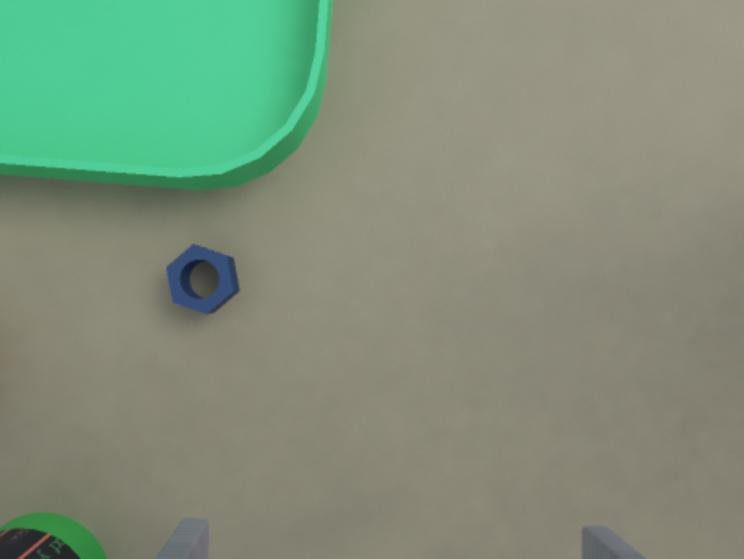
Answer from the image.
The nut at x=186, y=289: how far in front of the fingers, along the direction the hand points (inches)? About 2.5 inches.
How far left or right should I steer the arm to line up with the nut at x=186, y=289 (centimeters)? 8.0 centimeters to the left.
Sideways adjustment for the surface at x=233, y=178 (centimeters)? 5.9 centimeters to the left.
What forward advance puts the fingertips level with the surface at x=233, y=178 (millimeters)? About 58 millimeters.
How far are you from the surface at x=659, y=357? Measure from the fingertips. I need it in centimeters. About 15.0 centimeters.
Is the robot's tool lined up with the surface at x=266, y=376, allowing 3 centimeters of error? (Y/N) N.
